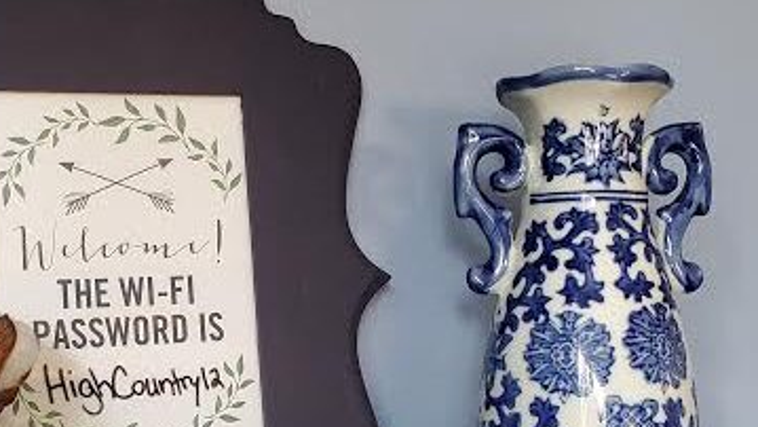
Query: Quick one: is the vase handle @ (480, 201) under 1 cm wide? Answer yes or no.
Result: No.
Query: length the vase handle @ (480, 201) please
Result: 7.8 cm.
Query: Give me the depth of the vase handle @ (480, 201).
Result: 79.9 cm.
